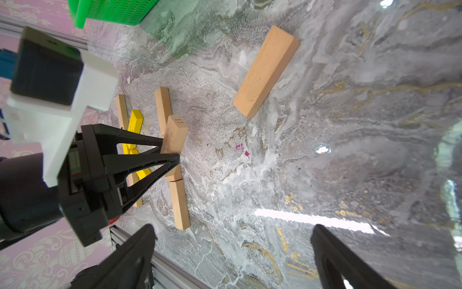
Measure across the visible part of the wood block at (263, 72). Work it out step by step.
True size ≈ 2.8 cm
Opposite edges: (251, 65), (276, 81)
Size in the image = √((276 − 251)² + (81 − 65)²) = 30 px
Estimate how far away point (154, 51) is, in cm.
30.3
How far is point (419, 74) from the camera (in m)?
0.10
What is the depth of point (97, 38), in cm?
54.9
